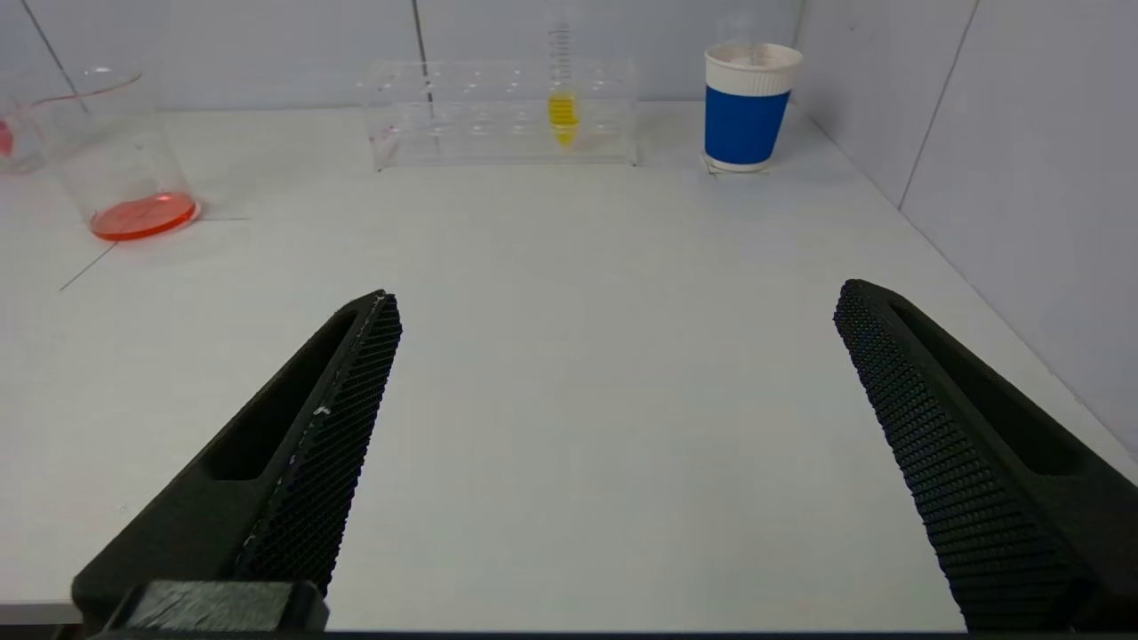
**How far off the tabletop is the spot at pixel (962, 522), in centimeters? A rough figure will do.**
14 cm

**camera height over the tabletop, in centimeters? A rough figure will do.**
21 cm

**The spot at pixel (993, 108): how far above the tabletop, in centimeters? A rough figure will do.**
10 cm

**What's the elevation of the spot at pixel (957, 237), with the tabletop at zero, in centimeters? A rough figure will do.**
2 cm

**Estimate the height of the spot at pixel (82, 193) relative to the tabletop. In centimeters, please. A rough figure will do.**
4 cm

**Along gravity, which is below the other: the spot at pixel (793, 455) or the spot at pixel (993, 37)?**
The spot at pixel (793, 455)

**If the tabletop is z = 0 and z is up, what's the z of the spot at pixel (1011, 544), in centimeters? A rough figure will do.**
15 cm

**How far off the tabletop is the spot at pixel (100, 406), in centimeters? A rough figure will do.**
0 cm

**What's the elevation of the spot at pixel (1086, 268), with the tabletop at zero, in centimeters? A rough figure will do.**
5 cm

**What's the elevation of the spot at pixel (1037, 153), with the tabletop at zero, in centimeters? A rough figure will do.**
9 cm

